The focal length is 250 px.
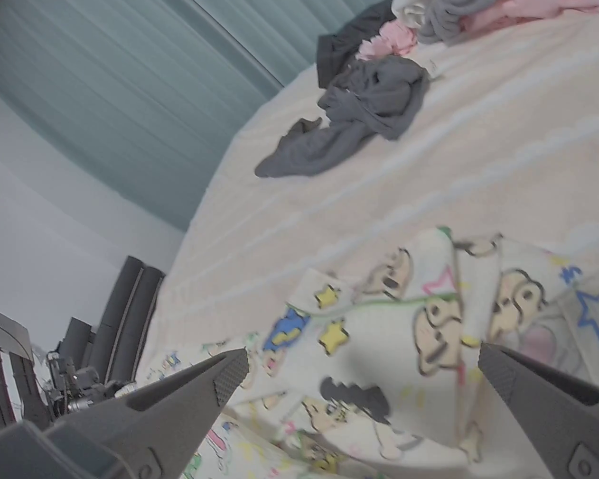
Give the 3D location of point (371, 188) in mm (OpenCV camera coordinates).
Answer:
(72, -51, 238)

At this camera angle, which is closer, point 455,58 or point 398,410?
point 398,410

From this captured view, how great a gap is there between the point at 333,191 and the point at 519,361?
0.26 metres

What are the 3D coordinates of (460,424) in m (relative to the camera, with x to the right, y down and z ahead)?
(0.067, 0.085, 0.079)

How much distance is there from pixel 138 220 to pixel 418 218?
96.71 inches

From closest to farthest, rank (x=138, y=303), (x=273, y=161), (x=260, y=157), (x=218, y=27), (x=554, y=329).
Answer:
(x=554, y=329) < (x=273, y=161) < (x=260, y=157) < (x=218, y=27) < (x=138, y=303)

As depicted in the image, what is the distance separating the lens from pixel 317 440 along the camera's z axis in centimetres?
14.5

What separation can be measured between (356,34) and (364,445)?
0.67 meters

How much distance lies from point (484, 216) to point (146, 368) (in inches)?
28.74

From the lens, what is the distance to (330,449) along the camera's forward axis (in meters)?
0.14

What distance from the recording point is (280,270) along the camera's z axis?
29.0cm

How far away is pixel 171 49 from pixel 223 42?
332 millimetres

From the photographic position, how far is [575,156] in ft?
0.29

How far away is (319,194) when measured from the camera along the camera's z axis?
1.014 feet

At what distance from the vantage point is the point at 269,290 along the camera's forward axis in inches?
11.28

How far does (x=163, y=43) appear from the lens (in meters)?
1.15

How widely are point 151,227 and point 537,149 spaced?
2.55 m

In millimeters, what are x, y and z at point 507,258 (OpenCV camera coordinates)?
(119, 13, 110)

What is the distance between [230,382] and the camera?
0.286 ft

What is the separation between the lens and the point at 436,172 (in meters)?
0.18

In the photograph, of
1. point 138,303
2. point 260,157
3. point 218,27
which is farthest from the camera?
point 138,303

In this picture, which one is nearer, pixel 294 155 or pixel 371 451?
pixel 371 451

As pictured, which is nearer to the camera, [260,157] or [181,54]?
[260,157]
